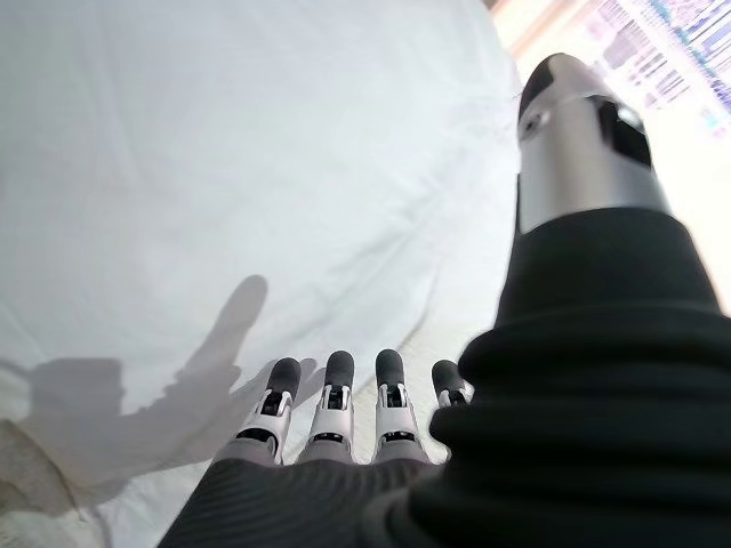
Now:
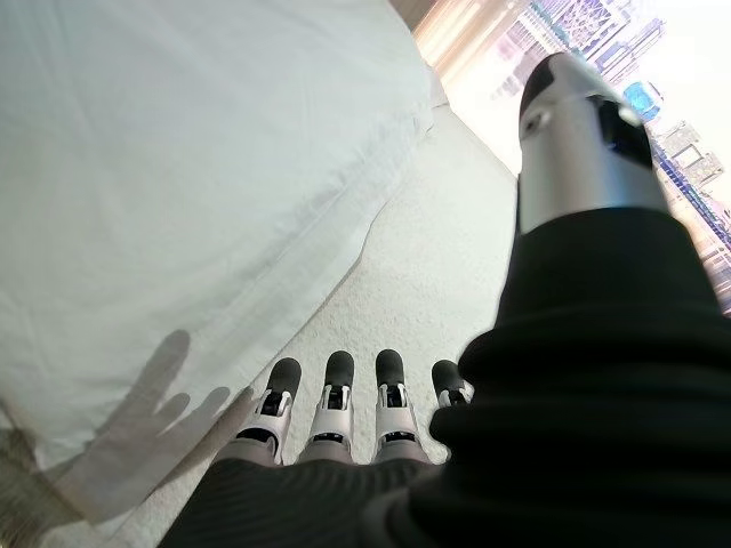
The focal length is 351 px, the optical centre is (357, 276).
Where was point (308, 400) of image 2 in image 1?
hidden
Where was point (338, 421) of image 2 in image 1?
on the gripper
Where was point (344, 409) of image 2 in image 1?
on the gripper
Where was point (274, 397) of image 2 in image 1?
on the gripper
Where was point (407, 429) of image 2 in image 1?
on the gripper
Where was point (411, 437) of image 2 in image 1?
on the gripper
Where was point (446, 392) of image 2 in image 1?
on the gripper
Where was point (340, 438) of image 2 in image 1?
on the gripper
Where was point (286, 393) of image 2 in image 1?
on the gripper
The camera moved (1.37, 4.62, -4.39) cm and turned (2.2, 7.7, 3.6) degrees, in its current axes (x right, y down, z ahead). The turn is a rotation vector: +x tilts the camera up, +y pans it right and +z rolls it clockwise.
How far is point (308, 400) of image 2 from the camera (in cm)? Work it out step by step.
In image 1: hidden, so can't triangulate
Estimated depth ~ 24.3 cm
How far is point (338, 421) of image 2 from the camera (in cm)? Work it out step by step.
In image 1: it moves with the camera, so can't triangulate
Estimated depth ~ 10.4 cm
